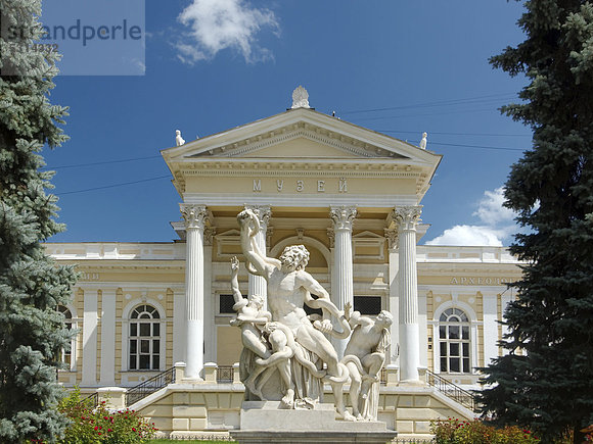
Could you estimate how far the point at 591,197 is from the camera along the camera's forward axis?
1485cm

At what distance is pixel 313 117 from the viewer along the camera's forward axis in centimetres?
3058

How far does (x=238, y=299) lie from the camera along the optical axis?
11.2 meters

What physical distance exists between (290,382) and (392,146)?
21027 mm

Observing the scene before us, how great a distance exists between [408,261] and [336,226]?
10.3 feet

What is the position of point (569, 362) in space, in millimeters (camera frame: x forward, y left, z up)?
(14602, -5206, -2686)

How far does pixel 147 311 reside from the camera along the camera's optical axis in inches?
1399

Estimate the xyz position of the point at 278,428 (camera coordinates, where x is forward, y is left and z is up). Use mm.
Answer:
(10110, 236, -2720)

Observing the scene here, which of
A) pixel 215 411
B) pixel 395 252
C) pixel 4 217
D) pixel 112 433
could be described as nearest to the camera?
pixel 4 217

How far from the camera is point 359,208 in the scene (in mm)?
30637

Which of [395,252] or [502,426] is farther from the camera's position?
[395,252]

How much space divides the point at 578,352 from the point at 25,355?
1010cm

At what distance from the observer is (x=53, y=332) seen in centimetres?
1387

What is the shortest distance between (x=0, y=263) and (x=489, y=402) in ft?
32.2

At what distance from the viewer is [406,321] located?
2949 cm

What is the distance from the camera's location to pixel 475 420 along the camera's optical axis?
65.0ft

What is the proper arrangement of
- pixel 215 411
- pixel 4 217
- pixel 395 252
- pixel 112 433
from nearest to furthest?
pixel 4 217 → pixel 112 433 → pixel 215 411 → pixel 395 252

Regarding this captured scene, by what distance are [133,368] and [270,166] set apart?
11.8m

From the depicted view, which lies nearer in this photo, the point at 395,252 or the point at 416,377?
the point at 416,377

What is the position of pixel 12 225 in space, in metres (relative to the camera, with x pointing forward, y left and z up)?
(13.27, 4.90, -0.05)

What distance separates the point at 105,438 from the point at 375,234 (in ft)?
61.2

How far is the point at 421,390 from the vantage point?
1092 inches

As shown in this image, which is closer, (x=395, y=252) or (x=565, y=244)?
(x=565, y=244)
